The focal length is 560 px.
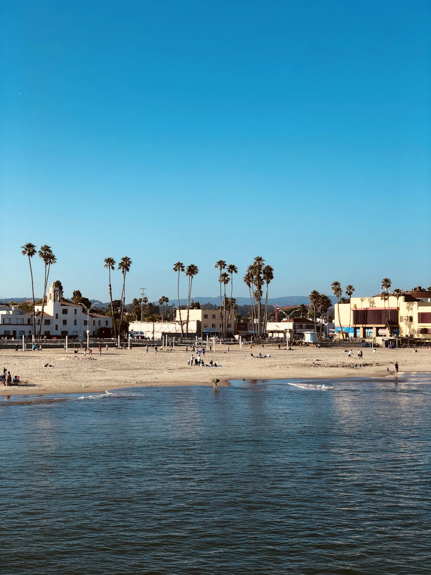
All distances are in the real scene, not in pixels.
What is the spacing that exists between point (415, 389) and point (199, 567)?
43507 mm

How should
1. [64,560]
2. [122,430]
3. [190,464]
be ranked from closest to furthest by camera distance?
[64,560] < [190,464] < [122,430]

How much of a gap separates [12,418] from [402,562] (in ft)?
87.4

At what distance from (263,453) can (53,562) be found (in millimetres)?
13855

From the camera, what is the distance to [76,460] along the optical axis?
2597 cm

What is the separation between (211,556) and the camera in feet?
54.8

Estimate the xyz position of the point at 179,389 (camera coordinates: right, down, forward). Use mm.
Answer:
(-3319, 9496, 52500)

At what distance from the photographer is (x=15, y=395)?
150ft

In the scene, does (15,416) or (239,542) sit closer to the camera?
(239,542)

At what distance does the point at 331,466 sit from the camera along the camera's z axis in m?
25.6

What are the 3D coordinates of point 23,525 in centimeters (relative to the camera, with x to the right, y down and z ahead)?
(-638, 788, 1867)

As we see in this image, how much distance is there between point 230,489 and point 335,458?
689 cm

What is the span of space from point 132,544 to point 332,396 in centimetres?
3401

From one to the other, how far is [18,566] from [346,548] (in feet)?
31.8

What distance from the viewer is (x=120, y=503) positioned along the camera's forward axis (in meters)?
20.8

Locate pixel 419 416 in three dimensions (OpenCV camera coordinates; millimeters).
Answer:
(14077, 8938, 38875)

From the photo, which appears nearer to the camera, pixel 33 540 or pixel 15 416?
pixel 33 540

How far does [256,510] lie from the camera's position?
20.4m

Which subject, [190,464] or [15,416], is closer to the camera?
[190,464]

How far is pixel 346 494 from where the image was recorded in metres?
22.1

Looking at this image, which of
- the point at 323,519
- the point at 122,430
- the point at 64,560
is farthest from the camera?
the point at 122,430

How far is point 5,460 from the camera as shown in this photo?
2578 cm

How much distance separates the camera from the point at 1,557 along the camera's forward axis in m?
16.4
